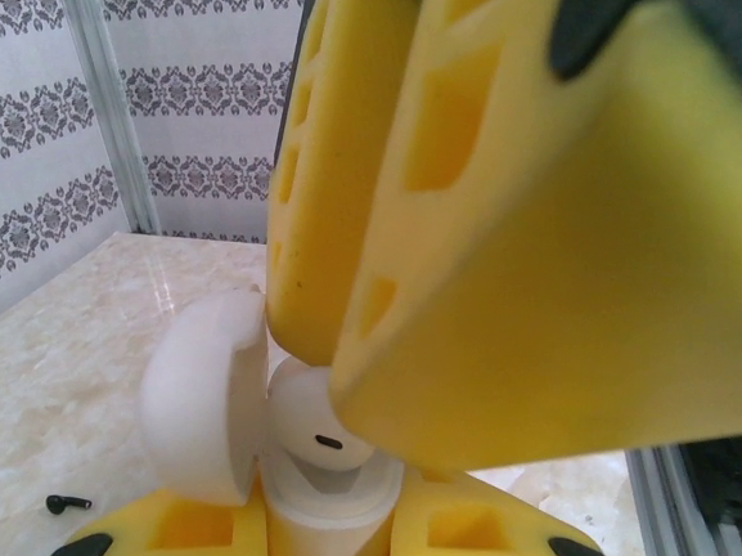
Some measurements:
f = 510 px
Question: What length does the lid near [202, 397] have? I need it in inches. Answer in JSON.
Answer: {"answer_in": 1.2}

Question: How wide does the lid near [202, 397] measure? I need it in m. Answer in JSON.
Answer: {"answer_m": 0.019}

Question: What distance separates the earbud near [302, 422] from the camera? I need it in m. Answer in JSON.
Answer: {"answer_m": 0.069}

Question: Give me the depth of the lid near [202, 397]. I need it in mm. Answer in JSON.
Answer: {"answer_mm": 62}

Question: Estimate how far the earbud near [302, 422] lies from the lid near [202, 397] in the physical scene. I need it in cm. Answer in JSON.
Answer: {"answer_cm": 1.5}

